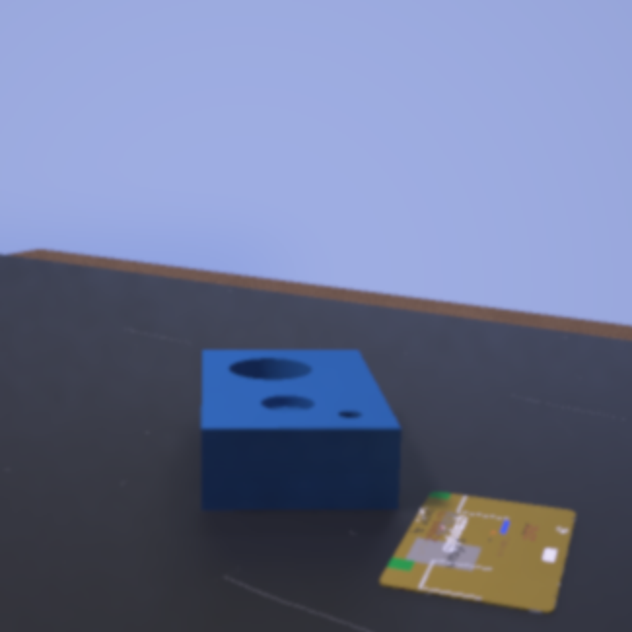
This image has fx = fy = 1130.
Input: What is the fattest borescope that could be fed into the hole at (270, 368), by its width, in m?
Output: 0.037 meters.
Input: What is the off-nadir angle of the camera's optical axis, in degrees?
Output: 78°.
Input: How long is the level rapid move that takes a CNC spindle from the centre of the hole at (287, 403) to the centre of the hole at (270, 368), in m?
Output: 0.052 meters.
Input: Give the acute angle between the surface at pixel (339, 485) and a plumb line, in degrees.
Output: 0°.
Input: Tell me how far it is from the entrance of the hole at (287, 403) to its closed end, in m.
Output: 0.005 meters.
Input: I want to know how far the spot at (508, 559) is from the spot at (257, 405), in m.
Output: 0.114 meters.
